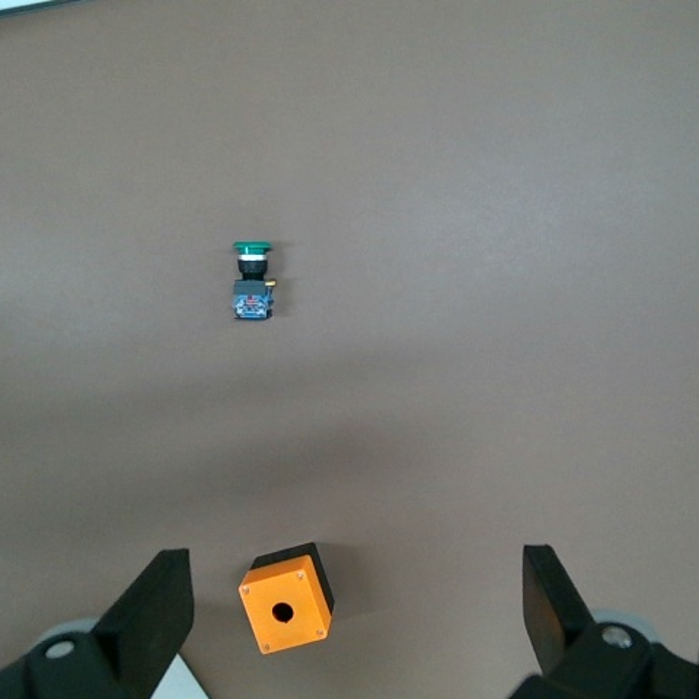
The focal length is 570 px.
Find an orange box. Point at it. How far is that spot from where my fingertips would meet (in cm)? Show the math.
Where the fingertips would meet: at (358, 557), depth ≈ 16.4 cm
Orange box: at (284, 597), depth ≈ 57.4 cm
Forward = object depth - fingertip depth = 57.4 - 16.4 = 41.0 cm
Right of the fingertips ≈ -10.2 cm
Down from the fingertips ≈ 19.2 cm
Total distance = √(forward² + right² + down²) = √(41.0² + (-10.2)² + 19.2²) = 46.4 cm
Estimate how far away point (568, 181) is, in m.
0.573
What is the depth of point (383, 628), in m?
0.644
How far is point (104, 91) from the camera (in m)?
0.575
